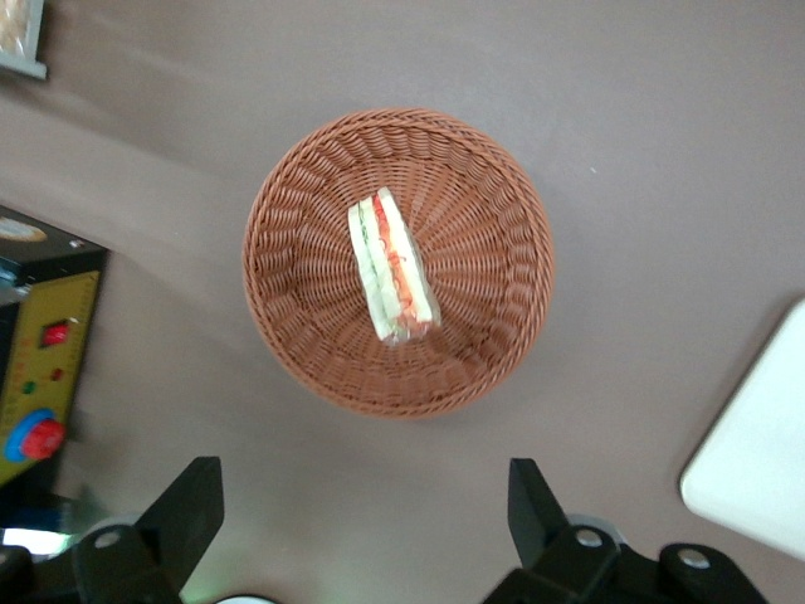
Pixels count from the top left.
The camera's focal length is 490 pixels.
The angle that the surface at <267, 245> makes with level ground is 59°.
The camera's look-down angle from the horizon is 77°.
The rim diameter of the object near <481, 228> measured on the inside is 274 mm.
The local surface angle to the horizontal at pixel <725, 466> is 1°.
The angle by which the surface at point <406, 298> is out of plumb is 53°.
